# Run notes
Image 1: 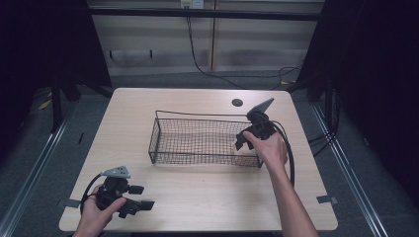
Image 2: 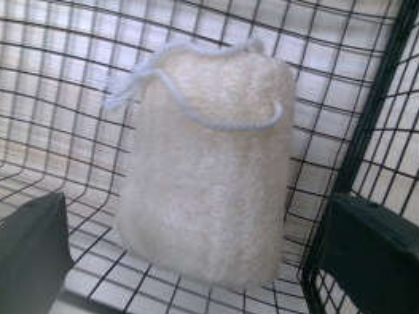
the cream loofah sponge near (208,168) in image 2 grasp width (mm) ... 57
